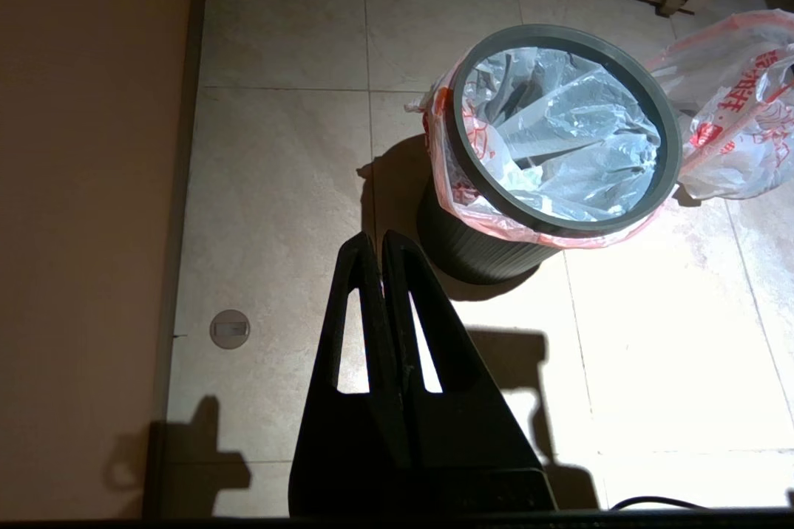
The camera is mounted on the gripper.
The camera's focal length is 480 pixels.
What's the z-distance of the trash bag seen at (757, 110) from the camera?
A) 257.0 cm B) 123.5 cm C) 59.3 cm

C) 59.3 cm

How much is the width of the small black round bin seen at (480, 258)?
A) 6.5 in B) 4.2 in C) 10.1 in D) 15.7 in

C) 10.1 in

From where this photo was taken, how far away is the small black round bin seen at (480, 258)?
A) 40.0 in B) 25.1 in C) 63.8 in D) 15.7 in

B) 25.1 in

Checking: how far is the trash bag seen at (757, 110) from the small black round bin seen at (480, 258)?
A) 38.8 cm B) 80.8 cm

A) 38.8 cm

